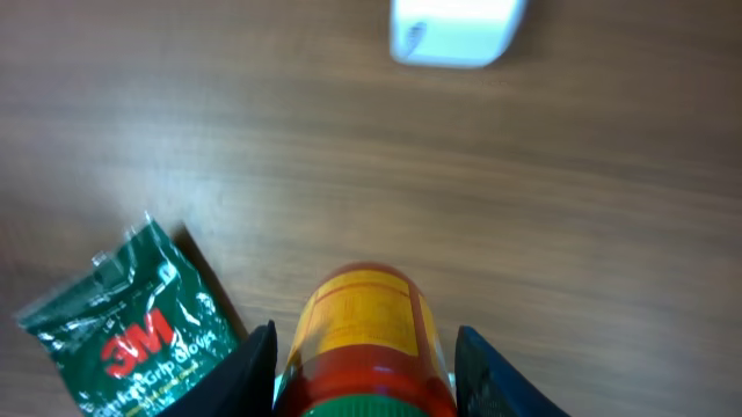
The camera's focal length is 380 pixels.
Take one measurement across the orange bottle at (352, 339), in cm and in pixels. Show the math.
Physical size ≈ 3.7 cm
Opposite edges: (295, 339), (437, 339)
Size in the image = 437 - 295 = 142 px
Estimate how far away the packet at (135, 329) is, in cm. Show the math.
Physical size ≈ 13.2 cm
Opposite edges: (65, 380), (202, 281)
Size in the image = √((202 - 65)² + (380 - 281)²) = 169 px
Distance from the camera = focal length × physical size / size in the image = 380 × 13.2 / 169 = 29.7 cm
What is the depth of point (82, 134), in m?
0.346
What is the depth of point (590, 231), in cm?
31.2
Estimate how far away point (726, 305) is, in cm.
29.8
